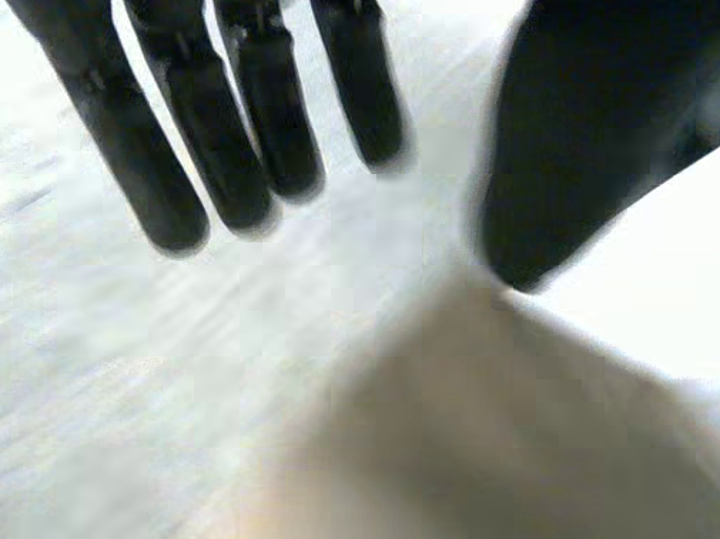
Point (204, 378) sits 70 cm from the camera.
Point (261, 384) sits 74 cm from the camera.
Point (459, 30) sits 166 cm from the camera.
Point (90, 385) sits 62 cm from the camera.
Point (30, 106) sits 75 cm from the camera.
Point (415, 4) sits 158 cm from the camera.
